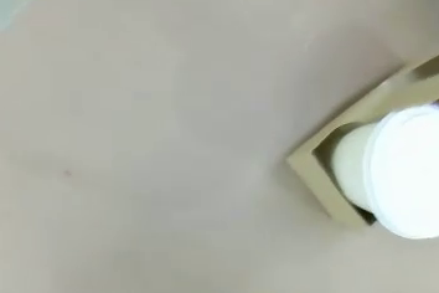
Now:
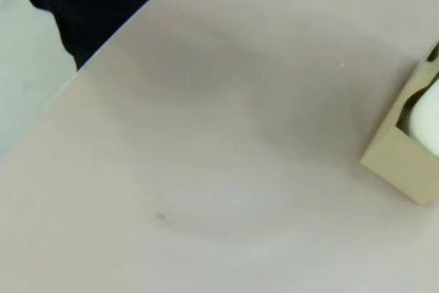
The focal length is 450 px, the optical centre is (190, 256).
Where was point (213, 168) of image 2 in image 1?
[130, 133]
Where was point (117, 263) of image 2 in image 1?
[21, 209]
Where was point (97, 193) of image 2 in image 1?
[15, 136]
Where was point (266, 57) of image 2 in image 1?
[221, 19]
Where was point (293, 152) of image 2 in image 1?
[217, 132]
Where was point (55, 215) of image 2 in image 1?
out of view
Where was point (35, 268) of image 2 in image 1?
out of view
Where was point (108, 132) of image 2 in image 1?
[37, 75]
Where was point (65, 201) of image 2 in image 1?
out of view
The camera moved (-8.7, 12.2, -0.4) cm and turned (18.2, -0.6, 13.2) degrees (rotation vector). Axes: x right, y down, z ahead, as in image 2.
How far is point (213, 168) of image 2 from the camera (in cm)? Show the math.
In image 1: (130, 133)
Lens distortion: small
Without the rotation = (130, 133) rotated by (-18.2, 0.6, -13.2) degrees = (127, 293)
Shift in y = 293 - 168 = 125 px
Pixels from centre = 293 - 256 = 37 px
Depth = (focal length · move down - pixels from centre · move ahead) / shift = (450 · 12.2 - 37 · (-0.4)) / 125 = (5490 - (-14.8)) / 125 = 5504.8 / 125 = 44.0 cm
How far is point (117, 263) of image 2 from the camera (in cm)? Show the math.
In image 1: (21, 209)
Lens distortion: too large to triangulate
Estimated depth ≈ 42.8 cm
